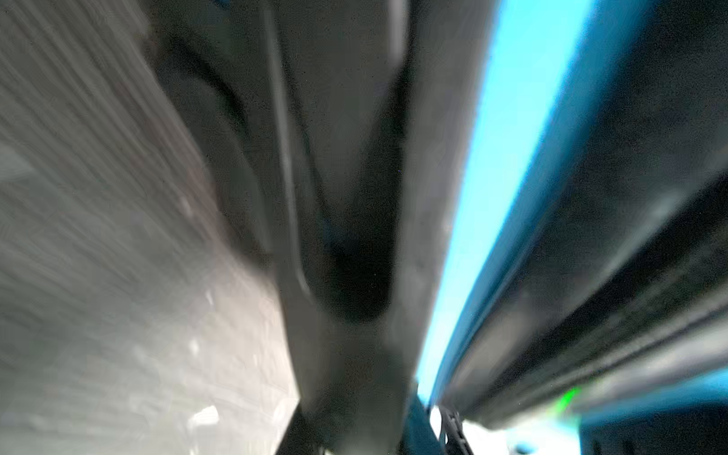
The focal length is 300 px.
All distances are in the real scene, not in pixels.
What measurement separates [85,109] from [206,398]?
0.108 metres

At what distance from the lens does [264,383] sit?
16.6cm

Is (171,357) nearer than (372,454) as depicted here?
No

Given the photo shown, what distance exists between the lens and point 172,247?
90 mm

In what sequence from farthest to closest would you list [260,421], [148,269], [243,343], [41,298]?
1. [260,421]
2. [243,343]
3. [148,269]
4. [41,298]

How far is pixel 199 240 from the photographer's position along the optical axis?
99mm

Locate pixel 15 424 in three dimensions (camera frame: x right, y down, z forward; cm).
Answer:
(-7.8, 4.1, 6.5)

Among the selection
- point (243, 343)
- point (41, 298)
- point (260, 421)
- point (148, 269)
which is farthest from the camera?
point (260, 421)

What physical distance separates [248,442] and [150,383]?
0.097m

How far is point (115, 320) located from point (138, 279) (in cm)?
1.1

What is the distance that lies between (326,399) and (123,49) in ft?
0.282

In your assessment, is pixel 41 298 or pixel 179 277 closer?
pixel 41 298

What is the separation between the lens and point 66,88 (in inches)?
2.31

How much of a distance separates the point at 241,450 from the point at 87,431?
10.1 cm

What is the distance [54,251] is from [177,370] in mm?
59

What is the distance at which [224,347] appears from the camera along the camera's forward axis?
0.414 feet

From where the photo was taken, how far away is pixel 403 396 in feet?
0.203

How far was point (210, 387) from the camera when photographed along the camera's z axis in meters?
0.124

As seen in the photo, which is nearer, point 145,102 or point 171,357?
point 145,102

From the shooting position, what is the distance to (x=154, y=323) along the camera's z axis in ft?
0.300

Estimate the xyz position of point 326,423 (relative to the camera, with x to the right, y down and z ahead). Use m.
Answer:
(-0.009, 0.043, 0.070)

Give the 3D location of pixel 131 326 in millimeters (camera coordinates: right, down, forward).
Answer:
(-67, 27, 85)

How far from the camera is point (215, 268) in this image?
0.110 m
